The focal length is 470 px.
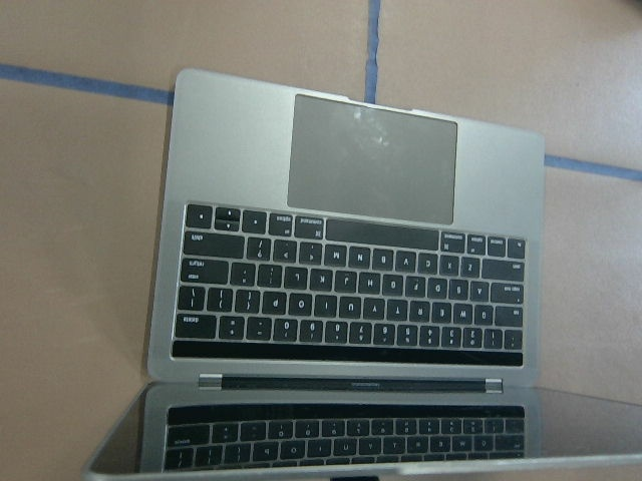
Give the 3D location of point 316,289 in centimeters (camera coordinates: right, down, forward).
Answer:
(-0.4, 3.4, 34.2)

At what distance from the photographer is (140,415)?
190 mm

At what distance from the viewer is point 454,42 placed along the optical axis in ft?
1.310

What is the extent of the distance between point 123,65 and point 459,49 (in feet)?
0.888

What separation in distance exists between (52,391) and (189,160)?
175 millimetres

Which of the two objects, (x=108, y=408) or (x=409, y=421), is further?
(x=108, y=408)

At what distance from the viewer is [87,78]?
1.046 feet

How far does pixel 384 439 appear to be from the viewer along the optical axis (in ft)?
0.639

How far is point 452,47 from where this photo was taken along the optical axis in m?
0.398

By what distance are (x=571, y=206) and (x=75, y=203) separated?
1.323ft

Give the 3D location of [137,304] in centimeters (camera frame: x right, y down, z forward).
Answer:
(-12.5, 4.1, 31.8)

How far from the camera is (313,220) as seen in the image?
34.5cm

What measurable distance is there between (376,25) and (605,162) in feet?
0.813

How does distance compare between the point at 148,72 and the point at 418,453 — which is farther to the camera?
the point at 148,72

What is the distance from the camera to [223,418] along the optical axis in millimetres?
197

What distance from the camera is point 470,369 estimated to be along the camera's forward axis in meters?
0.371

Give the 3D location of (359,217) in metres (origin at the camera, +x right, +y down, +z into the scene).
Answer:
(0.029, -0.019, 0.356)

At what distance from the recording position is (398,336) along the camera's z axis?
14.04 inches

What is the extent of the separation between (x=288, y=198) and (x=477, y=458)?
0.701 ft

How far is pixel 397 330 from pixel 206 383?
145 mm

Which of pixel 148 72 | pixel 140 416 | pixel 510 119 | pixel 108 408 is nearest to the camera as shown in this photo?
pixel 140 416

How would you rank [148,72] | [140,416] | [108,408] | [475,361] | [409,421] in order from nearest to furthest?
[140,416] < [409,421] < [108,408] < [148,72] < [475,361]
